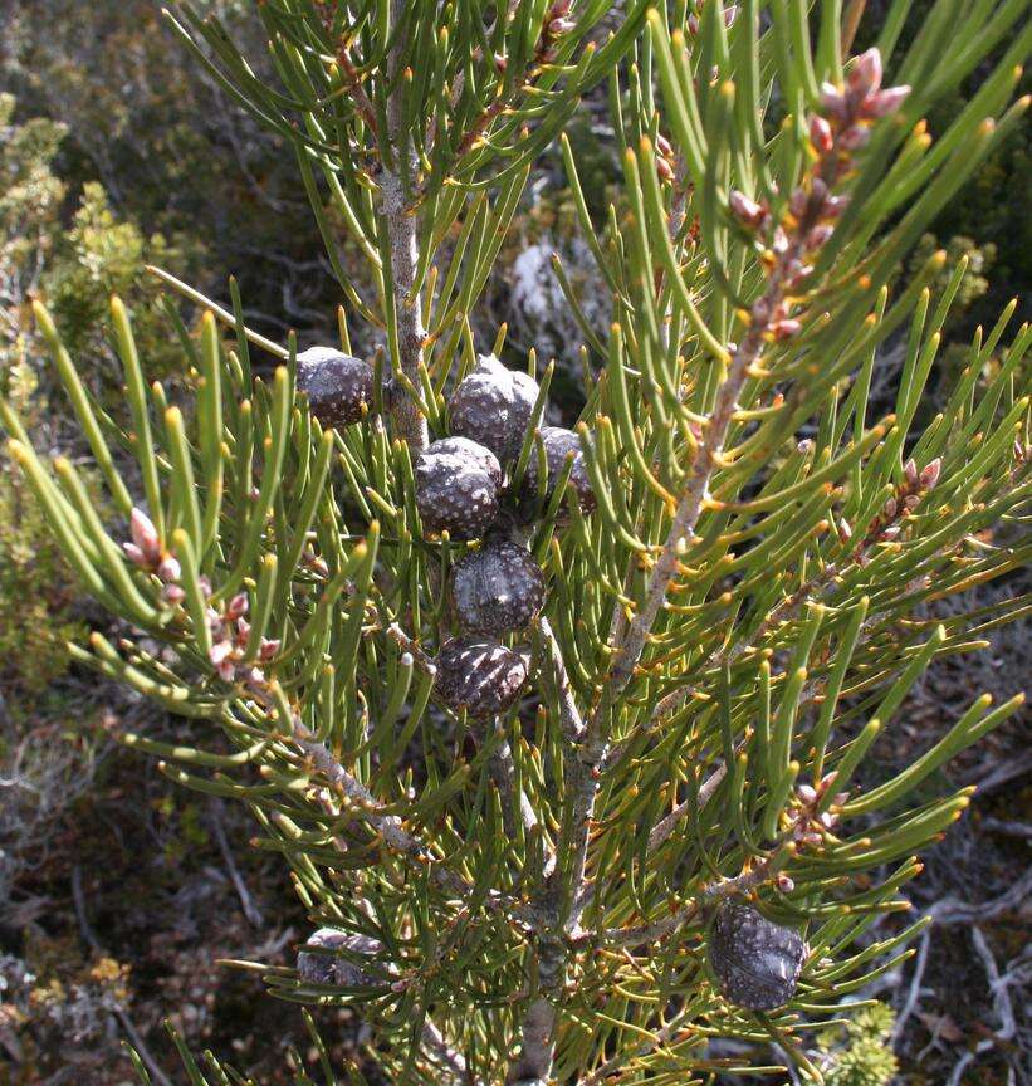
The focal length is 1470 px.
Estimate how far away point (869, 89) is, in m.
0.246
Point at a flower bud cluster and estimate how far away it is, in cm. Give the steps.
Pixel: (813, 190)
Edges: (753, 326), (876, 49)
Size in the image = sqrt((876 - 753)^2 + (326 - 49)^2) = 303 px
Actual size: about 5.3 cm
Depth = focal length * actual size / size in the image = 1470 * 5.3 / 303 = 25.7 cm
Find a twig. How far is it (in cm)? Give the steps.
Pixel: (698, 903)
Edges: (585, 940), (793, 855)
Size in the image = sqrt((793 - 585)^2 + (940 - 855)^2) = 225 px
Actual size: about 5.3 cm
Depth = focal length * actual size / size in the image = 1470 * 5.3 / 225 = 34.6 cm
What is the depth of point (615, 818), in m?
0.390
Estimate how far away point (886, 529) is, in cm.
35.2
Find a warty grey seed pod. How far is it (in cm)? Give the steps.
Pixel: (754, 958)
Edges: (722, 908), (784, 1003)
Size in the image = sqrt((784 - 722)^2 + (1003 - 908)^2) = 113 px
Actual size: about 2.6 cm
Depth = focal length * actual size / size in the image = 1470 * 2.6 / 113 = 33.8 cm
